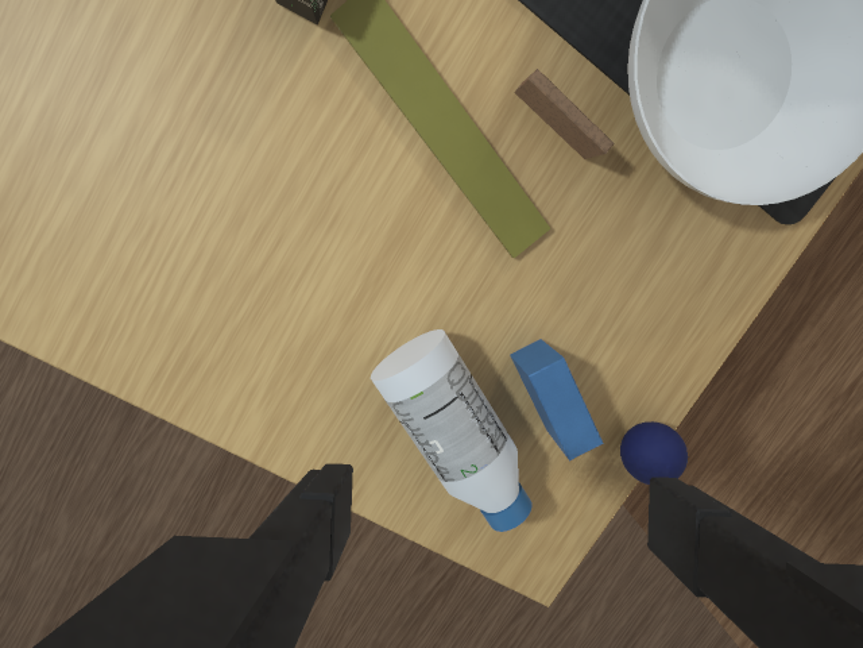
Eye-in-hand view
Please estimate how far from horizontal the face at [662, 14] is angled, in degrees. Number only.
38

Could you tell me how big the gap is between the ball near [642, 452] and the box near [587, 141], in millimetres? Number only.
168

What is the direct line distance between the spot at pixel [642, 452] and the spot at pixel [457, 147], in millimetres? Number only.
213

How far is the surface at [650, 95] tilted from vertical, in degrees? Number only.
56

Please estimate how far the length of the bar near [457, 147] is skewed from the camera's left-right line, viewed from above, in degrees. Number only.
51

